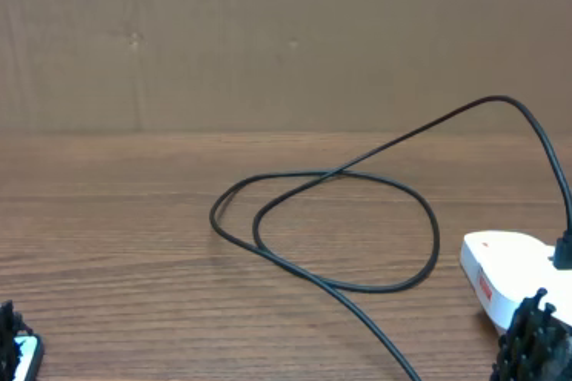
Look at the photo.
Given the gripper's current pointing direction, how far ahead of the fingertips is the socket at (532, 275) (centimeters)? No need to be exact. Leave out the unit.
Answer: 17
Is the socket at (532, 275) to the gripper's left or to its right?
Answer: right
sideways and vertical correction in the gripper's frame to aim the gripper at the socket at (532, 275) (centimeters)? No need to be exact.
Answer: right by 16, down by 13
